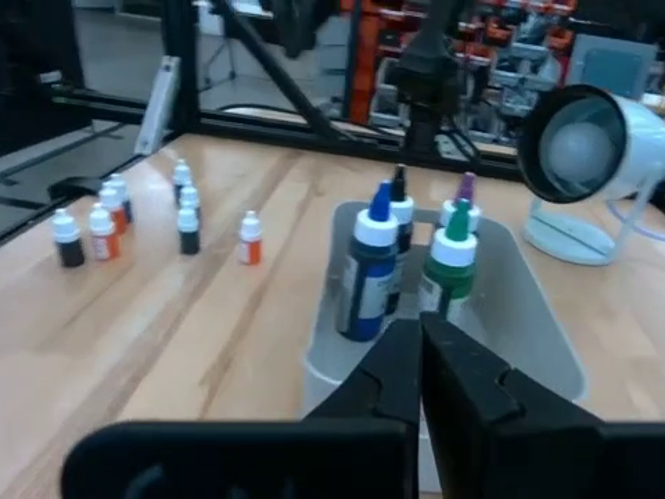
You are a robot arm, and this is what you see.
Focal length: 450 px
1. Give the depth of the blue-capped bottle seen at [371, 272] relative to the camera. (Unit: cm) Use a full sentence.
The estimated depth of the blue-capped bottle seen at [371, 272] from the camera is 30.1 cm.
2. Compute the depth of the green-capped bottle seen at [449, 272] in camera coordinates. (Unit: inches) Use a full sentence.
The green-capped bottle seen at [449, 272] lies at roughly 11.1 in from the camera.
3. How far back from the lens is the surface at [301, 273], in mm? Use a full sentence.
The surface at [301, 273] lies at roughly 407 mm from the camera.
